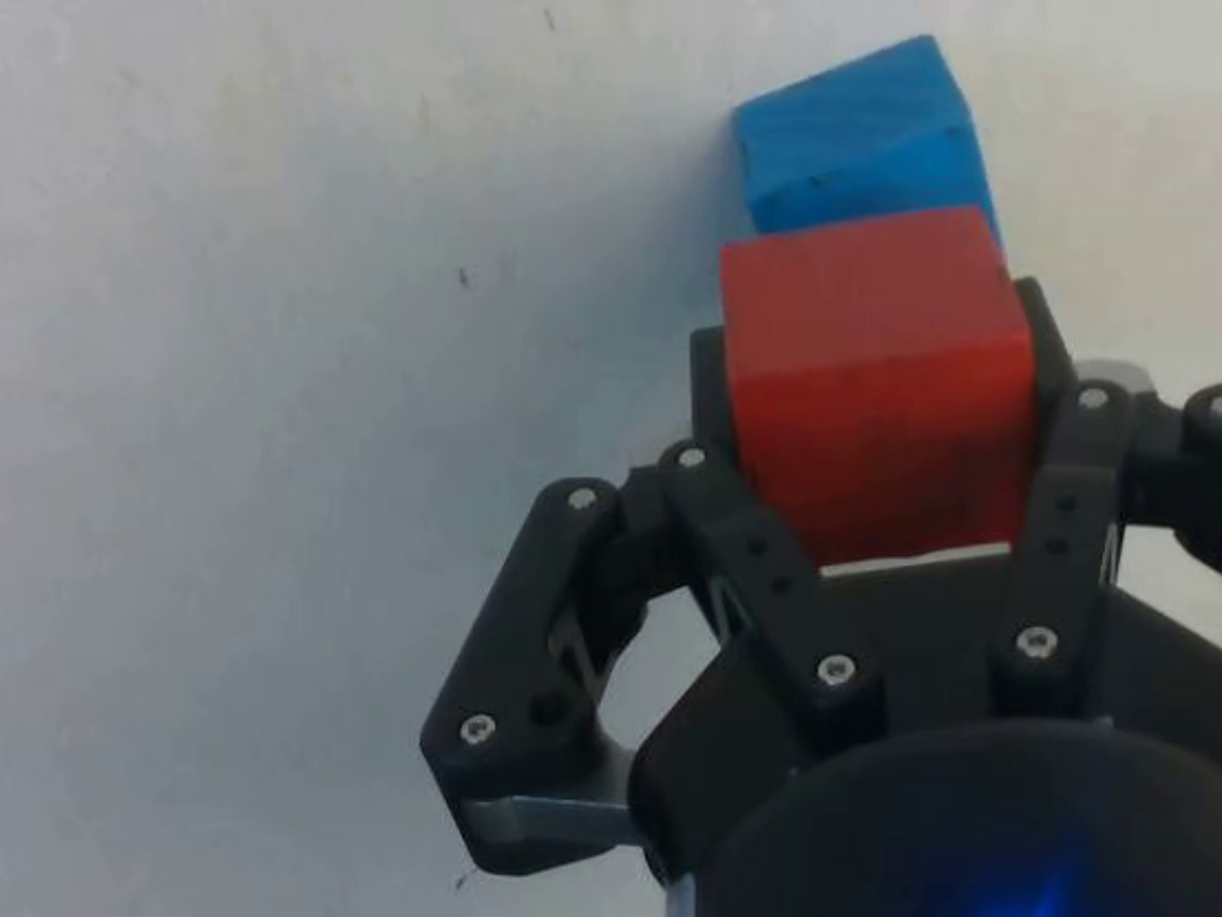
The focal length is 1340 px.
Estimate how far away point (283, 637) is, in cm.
41.8
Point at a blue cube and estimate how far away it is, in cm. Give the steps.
Location: (860, 138)
Opposite edges: (743, 185), (976, 134)
Apparent size = √((976 - 743)² + (185 - 134)²) = 239 px
Physical size ≈ 4.9 cm
Depth = focal length × physical size / apparent size = 1340 × 4.9 / 239 = 27.5 cm
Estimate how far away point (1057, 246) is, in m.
0.34
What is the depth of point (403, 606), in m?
0.41
